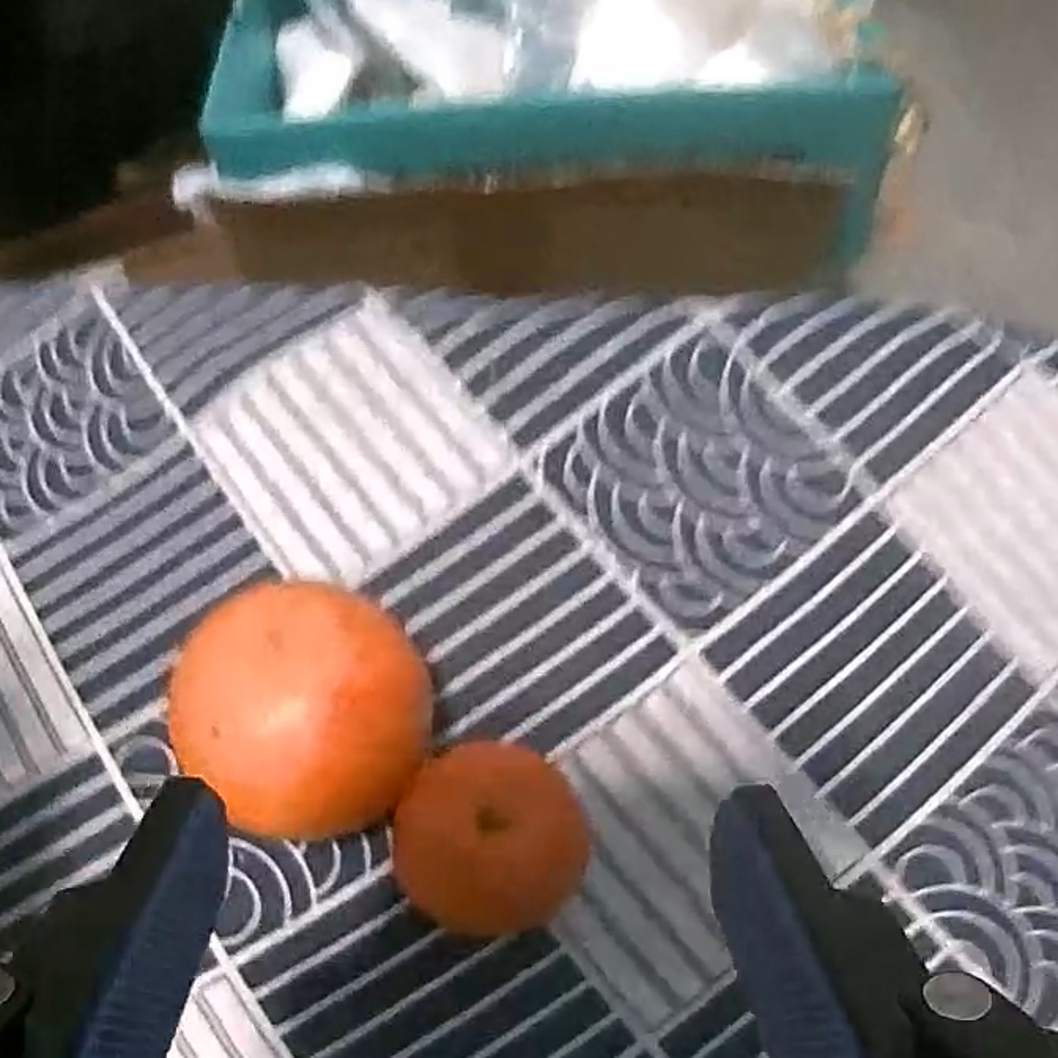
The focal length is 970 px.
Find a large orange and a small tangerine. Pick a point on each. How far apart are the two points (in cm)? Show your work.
Large orange: at (293, 706), depth ≈ 20.5 cm
Small tangerine: at (488, 833), depth ≈ 20.0 cm
Difference in the image plane ≈ 4.9 cm
Depth difference = 20.5 - 20.0 = 0.5 cm
Distance = √(difference in the image plane² + depth difference²) = √(4.9² + 0.5²) = 4.9 cm
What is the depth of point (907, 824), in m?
0.225
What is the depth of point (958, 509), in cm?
25.6
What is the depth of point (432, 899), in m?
0.204
